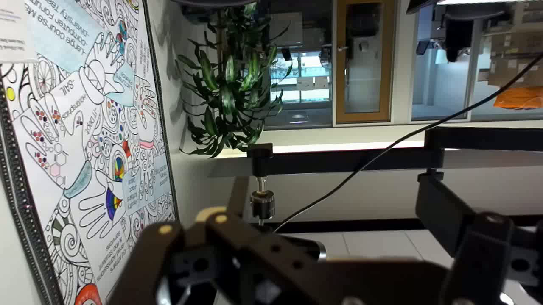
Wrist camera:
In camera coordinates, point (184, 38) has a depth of 2.5 m.
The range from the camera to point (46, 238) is 1.1 m.
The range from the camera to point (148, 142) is 1.9 m.
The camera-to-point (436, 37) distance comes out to 4.3 m.
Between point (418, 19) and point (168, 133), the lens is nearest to point (168, 133).
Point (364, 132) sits 4.4 m from the camera.
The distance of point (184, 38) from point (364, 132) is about 2.9 m.
